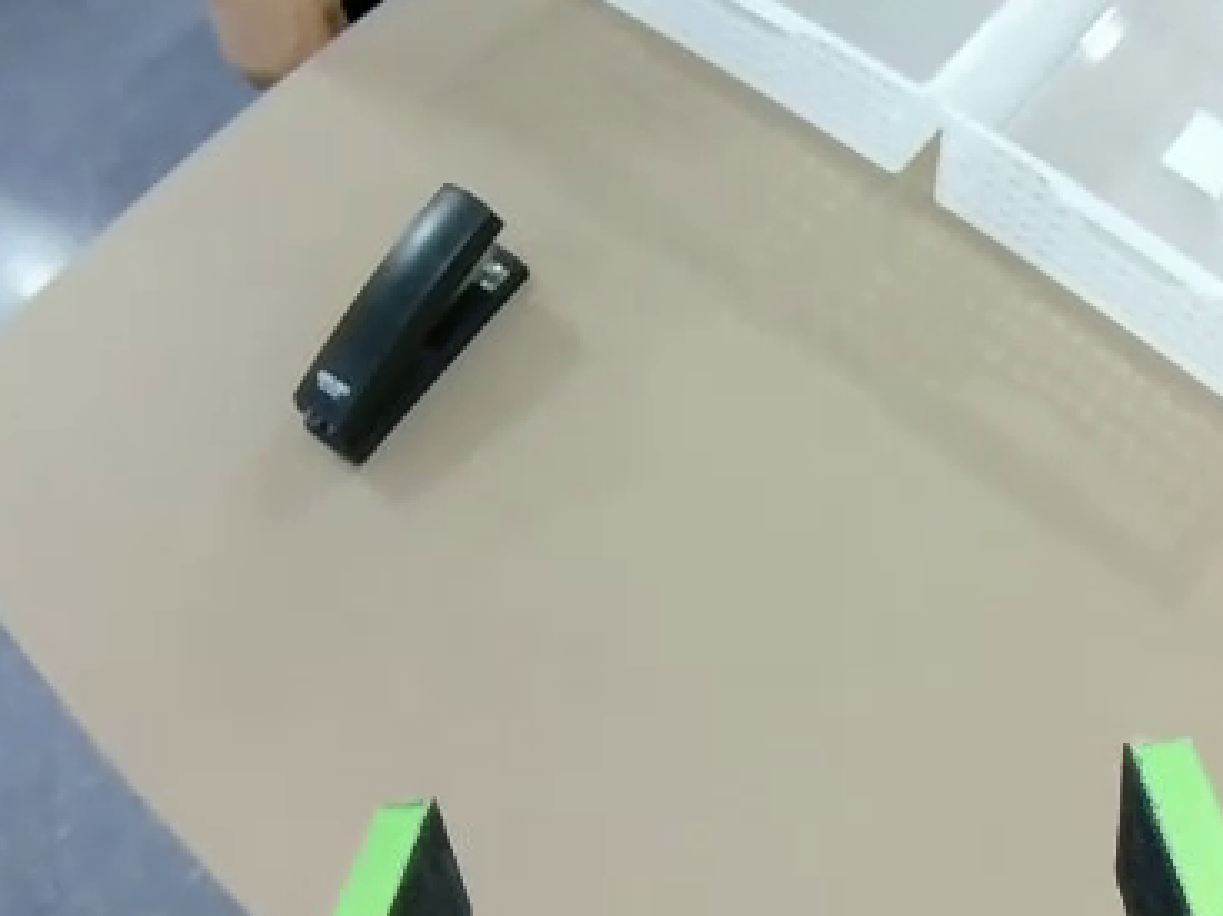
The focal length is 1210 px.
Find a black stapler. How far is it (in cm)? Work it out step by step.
Position in the image: (448, 274)
Endpoints: (312, 428), (497, 218)
Apparent size = √((497 − 312)² + (428 − 218)²) = 280 px
Actual size ≈ 11.6 cm
Distance from the camera = focal length × actual size ÷ apparent size = 1210 × 11.6 ÷ 280 = 50.1 cm
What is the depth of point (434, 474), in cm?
50.5
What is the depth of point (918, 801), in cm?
44.8
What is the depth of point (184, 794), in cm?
44.9
